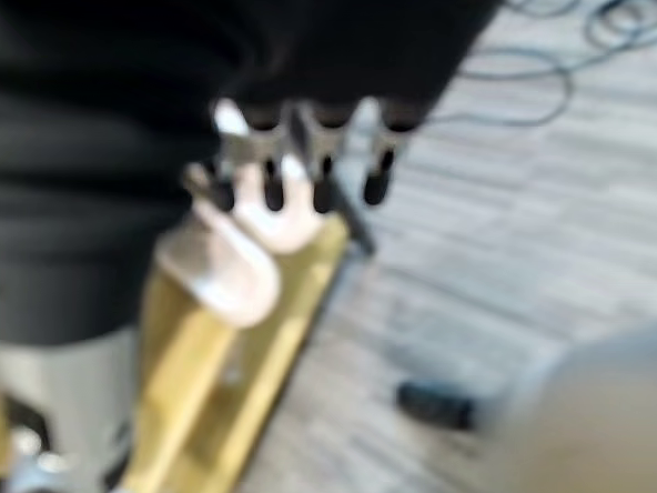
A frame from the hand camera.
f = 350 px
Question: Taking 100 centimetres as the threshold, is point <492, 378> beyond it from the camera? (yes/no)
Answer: no

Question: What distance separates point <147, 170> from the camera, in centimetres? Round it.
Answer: 6 centimetres

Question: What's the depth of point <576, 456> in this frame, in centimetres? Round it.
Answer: 21 centimetres

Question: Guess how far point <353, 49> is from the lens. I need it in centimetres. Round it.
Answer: 8 centimetres

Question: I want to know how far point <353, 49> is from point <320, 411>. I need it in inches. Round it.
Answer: 24 inches

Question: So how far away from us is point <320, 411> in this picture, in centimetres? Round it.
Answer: 59 centimetres

